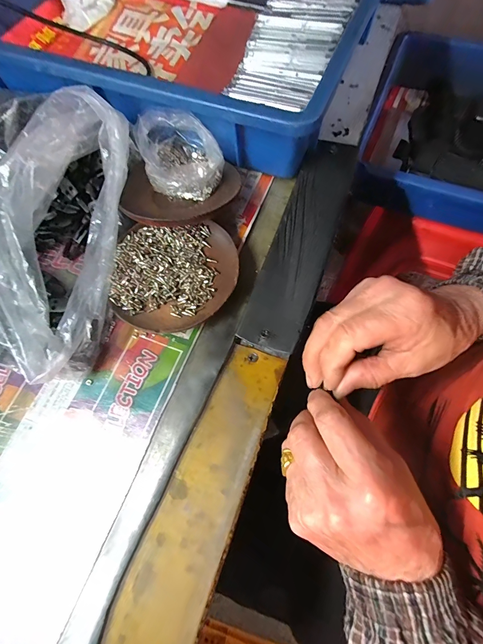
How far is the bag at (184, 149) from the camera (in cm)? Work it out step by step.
Opposite edges: (178, 110), (178, 199)
True size: about 8.5 cm
Apparent size = 199 - 110 = 89 px
Focal length: about 320 px
Distance from the camera = focal length * true size / apparent size = 320 * 8.5 / 89 = 30.6 cm
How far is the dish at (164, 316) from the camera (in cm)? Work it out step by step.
Opposite edges: (123, 321), (226, 231)
True size: about 11.9 cm
Apparent size = sqrt((226 - 123)^2 + (321 - 231)^2) = 137 px
Distance from the camera = focal length * true size / apparent size = 320 * 11.9 / 137 = 27.8 cm
